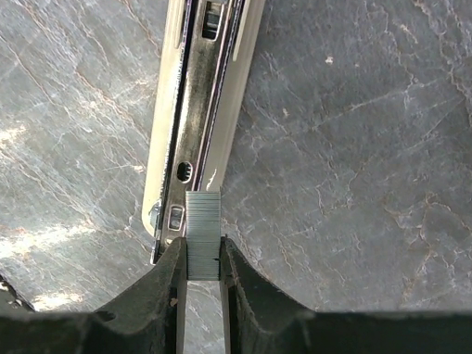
is the small grey staple strip thinner than 32 mm across
Format: JSON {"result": true}
Please tell me the depth of the small grey staple strip as seen from the camera. I need it in mm. Format: JSON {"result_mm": 132}
